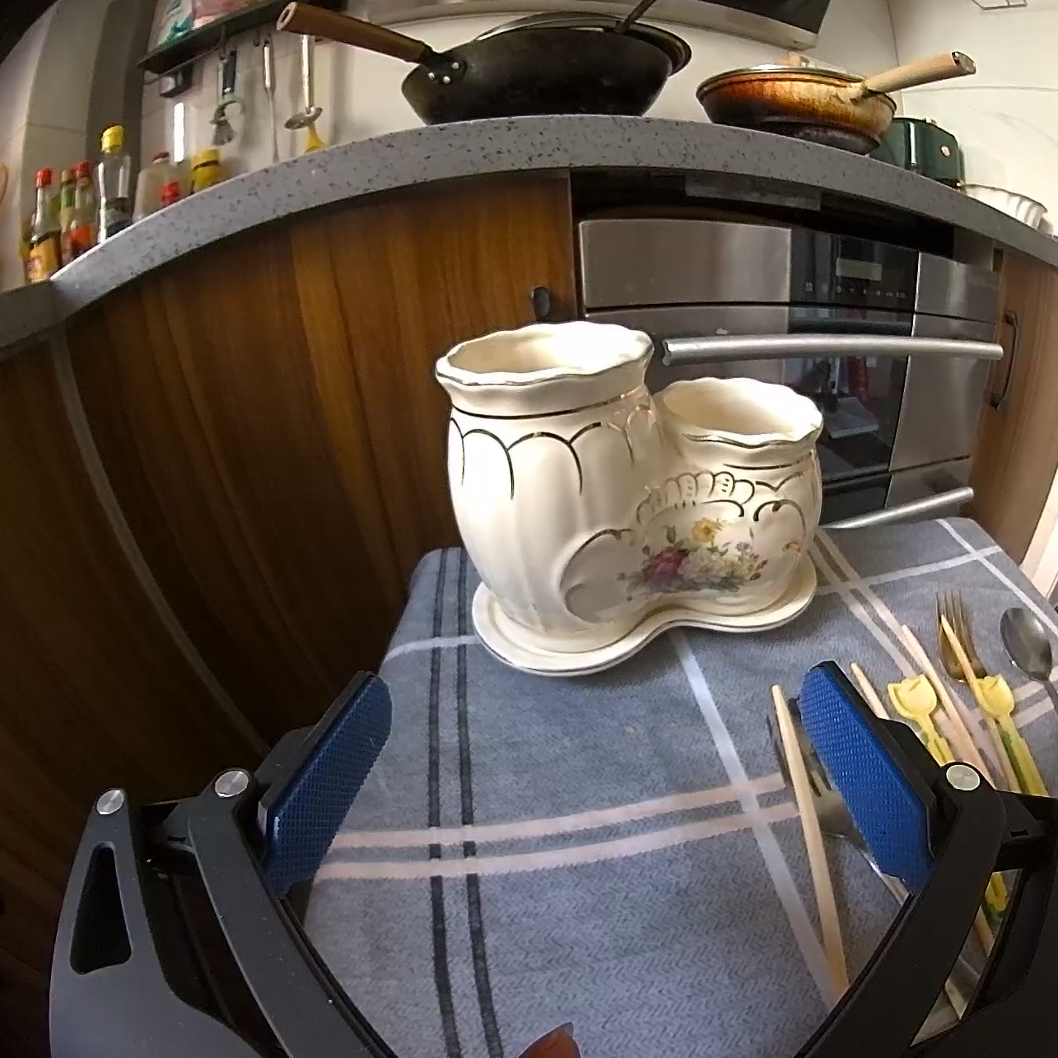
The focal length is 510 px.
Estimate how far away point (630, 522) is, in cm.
19.2
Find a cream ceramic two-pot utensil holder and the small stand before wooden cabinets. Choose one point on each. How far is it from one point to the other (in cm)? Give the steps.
Cream ceramic two-pot utensil holder: at (622, 499), depth ≈ 18.6 cm
Small stand before wooden cabinets: at (226, 449), depth ≈ 34.3 cm
Difference across the image ≈ 32.8 cm
Depth difference = 34.3 − 18.6 = 15.7 cm
Distance = √(difference across the image² + depth difference²) = √(32.8² + 15.7²) = 36.4 cm
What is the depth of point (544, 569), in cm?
19.4
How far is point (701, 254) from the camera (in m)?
0.38
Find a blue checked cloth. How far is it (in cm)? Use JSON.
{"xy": [580, 812], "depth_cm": 18.5}
